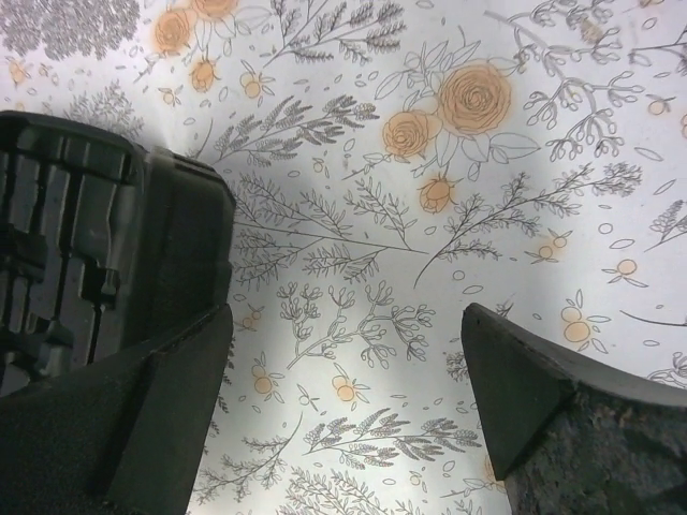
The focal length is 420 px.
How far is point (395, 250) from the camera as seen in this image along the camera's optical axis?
0.249m

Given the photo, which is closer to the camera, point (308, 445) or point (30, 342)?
point (308, 445)

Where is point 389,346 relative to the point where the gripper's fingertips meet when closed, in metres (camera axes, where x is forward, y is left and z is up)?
(0.105, -0.026, -0.032)

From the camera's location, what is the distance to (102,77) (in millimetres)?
297

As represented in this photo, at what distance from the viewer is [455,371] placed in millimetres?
245

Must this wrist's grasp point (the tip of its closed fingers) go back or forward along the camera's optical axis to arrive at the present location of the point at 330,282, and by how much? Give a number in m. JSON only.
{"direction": "forward", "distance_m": 0.112}

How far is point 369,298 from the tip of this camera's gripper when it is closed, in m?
0.107

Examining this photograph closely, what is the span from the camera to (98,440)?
0.235 feet

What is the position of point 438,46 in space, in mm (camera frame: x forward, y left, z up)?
(234, -51, 121)

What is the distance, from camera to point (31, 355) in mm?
299

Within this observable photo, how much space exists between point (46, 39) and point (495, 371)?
0.381 meters

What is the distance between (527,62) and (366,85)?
88mm

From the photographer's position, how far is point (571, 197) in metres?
0.221

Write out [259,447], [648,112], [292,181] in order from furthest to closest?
[259,447] > [292,181] > [648,112]

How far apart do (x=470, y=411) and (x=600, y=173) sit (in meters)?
0.149

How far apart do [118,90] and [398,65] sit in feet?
0.653

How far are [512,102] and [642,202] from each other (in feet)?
0.276

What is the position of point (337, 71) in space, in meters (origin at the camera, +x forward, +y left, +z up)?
(0.251, 0.006, 0.114)

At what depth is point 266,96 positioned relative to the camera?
26.4 cm

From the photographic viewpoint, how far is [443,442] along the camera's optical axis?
0.250m

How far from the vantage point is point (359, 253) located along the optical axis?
10.04 inches

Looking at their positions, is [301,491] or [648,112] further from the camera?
[301,491]

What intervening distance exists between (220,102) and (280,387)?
0.627ft

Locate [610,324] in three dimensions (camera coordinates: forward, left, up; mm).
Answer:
(221, -140, -33)

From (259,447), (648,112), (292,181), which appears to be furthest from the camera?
(259,447)

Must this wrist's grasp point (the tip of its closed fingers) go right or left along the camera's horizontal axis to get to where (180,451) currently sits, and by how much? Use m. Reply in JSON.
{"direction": "left", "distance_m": 0.042}

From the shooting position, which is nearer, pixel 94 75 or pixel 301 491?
pixel 301 491
